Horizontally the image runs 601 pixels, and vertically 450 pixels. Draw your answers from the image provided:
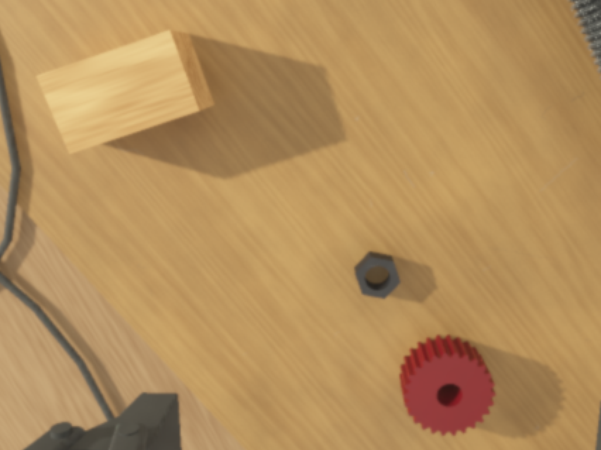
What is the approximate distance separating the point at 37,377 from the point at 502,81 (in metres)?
0.274

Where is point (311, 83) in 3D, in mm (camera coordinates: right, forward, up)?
(5, 287, 64)

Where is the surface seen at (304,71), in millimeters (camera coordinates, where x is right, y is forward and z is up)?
(2, 285, 70)

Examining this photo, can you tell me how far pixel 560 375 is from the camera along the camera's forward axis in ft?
1.041

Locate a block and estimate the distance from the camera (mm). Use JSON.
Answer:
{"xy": [126, 89], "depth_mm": 259}

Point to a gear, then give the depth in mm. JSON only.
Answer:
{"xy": [450, 399], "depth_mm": 307}

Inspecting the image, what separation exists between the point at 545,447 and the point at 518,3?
22.4cm

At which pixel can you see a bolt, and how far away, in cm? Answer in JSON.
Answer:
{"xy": [594, 3], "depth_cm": 24.3}

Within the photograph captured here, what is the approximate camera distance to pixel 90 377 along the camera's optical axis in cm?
32.7

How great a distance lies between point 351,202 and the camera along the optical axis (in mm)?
300

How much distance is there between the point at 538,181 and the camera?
0.292m

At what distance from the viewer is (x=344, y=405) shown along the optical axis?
32.8 cm

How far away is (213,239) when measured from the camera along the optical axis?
12.13 inches

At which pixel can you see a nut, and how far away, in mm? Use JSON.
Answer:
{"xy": [381, 287], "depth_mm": 303}

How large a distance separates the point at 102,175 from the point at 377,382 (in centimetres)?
17.0

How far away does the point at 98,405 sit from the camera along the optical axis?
13.27 inches

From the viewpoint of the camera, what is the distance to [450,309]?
0.311m
